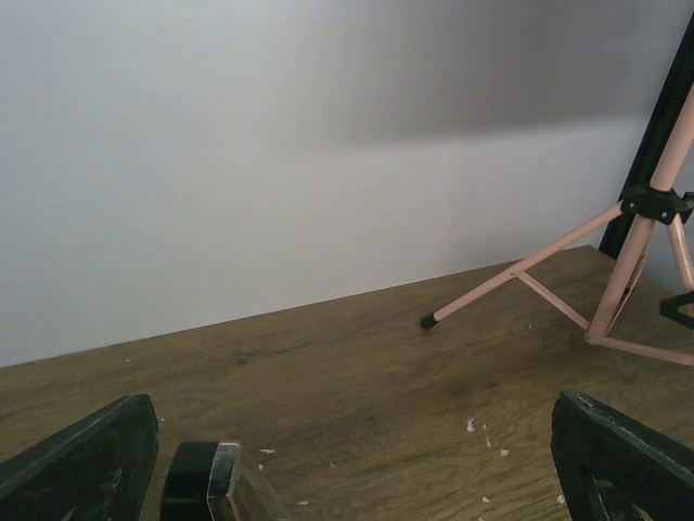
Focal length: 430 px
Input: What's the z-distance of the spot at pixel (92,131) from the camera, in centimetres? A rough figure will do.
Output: 46 centimetres.
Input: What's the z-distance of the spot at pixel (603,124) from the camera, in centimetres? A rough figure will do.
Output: 73 centimetres.
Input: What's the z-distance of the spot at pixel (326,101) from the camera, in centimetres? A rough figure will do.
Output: 54 centimetres.
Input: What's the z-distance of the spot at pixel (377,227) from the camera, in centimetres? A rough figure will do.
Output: 67 centimetres.
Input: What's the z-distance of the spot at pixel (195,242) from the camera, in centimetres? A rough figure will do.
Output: 57 centimetres.
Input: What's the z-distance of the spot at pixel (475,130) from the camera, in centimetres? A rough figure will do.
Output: 64 centimetres.
